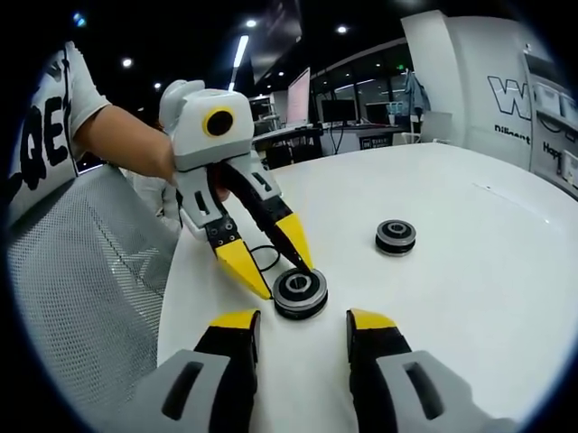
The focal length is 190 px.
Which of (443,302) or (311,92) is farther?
(311,92)

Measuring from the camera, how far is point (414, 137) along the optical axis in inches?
71.94

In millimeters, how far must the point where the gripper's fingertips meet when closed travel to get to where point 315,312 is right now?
11

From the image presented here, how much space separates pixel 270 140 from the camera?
2.260 feet

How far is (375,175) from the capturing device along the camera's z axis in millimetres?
382

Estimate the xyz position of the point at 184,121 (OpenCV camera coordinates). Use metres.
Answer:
(-0.085, -0.076, 0.112)

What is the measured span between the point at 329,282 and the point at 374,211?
139 mm

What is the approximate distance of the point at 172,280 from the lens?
186 millimetres

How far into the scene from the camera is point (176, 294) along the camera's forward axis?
16.5 cm

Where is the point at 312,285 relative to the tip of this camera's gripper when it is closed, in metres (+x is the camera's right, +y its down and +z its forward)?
(0.007, -0.016, 0.008)

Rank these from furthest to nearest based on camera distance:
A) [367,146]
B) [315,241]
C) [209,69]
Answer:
[209,69], [367,146], [315,241]

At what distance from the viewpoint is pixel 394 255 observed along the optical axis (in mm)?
166

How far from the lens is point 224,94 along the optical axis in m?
0.123

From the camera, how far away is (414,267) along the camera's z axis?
148 millimetres

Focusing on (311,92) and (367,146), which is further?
(367,146)

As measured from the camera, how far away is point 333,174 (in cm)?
43.0

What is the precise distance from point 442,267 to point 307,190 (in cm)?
27.0

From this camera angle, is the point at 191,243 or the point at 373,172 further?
the point at 373,172

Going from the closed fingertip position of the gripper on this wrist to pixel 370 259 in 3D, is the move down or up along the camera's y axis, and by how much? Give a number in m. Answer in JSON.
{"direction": "up", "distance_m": 0.026}

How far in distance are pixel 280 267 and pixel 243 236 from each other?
0.089 m

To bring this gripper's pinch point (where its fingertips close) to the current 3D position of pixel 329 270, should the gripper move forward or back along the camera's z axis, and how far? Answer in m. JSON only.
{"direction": "forward", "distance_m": 0.043}

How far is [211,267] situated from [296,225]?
4.66 inches

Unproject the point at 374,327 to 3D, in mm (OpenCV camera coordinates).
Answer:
(38, 52, 78)

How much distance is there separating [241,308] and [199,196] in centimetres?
10.0

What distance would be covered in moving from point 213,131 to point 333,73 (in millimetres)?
4965

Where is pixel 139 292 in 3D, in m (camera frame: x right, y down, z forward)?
(-0.204, 0.092, 0.173)

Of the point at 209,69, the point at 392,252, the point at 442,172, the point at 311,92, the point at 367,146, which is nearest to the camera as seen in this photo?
the point at 392,252
